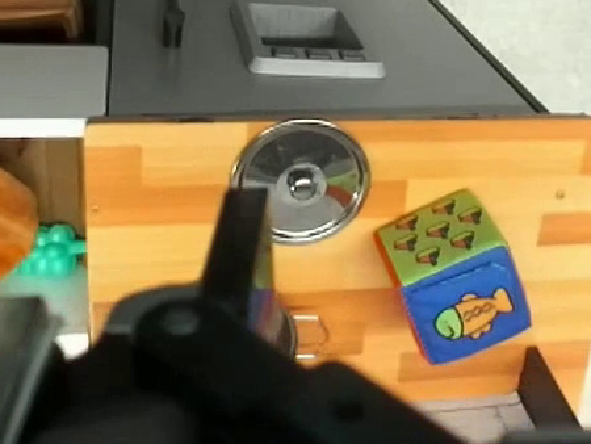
check: width of the colourful cube < 3 cm? no
Estimate the camera's range to the colourful cube. (Unit: cm) Answer in a sentence. The colourful cube has a depth from the camera of 62.8 cm.
